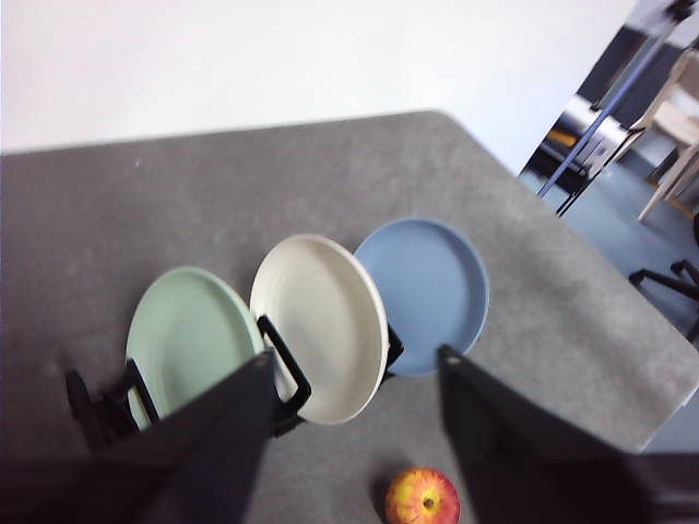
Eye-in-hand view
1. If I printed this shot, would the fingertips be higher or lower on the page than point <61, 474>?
The fingertips are higher in the shot.
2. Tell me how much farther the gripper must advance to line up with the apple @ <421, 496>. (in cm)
Around 26.1 centimeters to go.
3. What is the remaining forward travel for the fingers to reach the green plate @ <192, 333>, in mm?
It's 303 millimeters.
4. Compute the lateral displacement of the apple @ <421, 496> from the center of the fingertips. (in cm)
6.2 centimeters to the right or so.
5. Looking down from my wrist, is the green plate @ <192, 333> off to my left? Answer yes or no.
Yes
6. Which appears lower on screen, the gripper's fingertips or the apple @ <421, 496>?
The apple @ <421, 496> is lower in the frame.
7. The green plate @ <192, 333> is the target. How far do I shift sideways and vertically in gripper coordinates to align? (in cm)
It's 15.6 centimeters to the left and 15.6 centimeters down.
